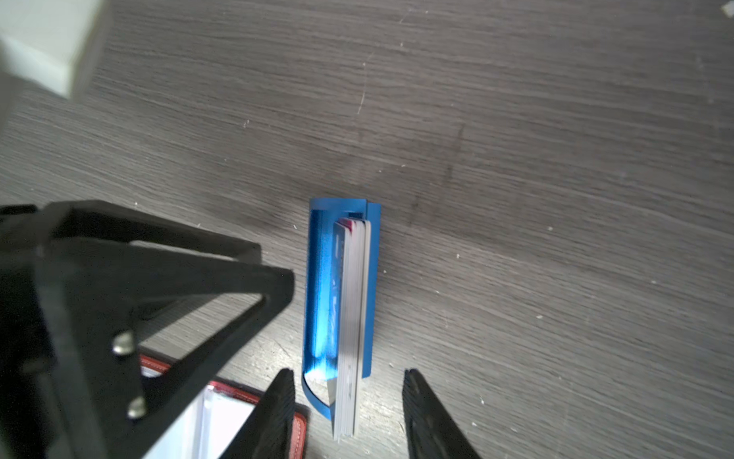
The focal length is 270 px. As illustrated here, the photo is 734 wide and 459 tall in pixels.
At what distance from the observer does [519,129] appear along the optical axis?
0.152 m

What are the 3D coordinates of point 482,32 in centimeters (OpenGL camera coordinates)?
(6.5, 10.3, -15.4)

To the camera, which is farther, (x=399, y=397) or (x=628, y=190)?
(x=399, y=397)

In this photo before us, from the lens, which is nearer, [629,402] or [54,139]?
[629,402]

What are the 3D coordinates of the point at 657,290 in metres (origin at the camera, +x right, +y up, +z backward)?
(0.147, -0.029, -0.144)

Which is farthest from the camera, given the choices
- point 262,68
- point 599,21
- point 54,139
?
point 54,139

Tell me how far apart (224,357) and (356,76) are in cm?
16.1

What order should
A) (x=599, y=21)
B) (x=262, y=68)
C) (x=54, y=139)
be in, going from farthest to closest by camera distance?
(x=54, y=139) > (x=262, y=68) > (x=599, y=21)

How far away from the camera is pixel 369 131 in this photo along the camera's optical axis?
6.59 inches

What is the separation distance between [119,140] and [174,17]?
99mm

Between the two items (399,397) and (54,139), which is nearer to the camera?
(399,397)

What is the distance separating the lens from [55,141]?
21.7 centimetres

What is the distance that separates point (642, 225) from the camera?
0.144m

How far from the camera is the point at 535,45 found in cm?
14.9

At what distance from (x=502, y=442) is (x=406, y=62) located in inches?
8.58

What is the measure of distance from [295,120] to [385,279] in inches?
4.53

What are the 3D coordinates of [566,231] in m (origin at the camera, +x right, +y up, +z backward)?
(0.107, -0.001, -0.150)

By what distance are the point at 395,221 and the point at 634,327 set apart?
0.439ft

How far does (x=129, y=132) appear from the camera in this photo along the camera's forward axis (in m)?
0.201

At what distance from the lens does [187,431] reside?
0.201 meters

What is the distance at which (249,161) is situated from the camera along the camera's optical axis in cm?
18.3

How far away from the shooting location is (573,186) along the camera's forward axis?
0.488 ft

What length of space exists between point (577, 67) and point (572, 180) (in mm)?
55
